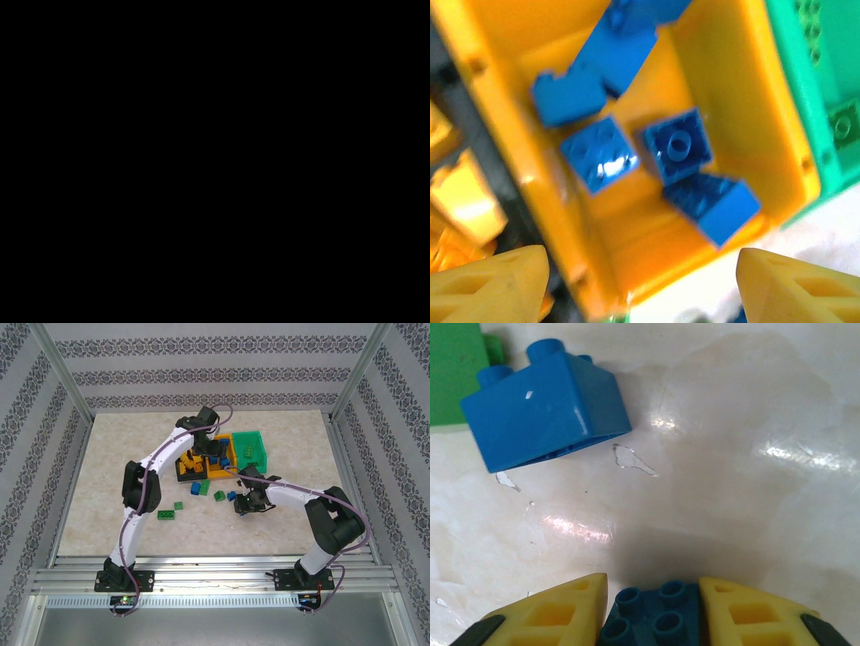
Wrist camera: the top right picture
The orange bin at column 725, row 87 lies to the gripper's right.
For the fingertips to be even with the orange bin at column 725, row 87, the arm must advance 8.0cm.
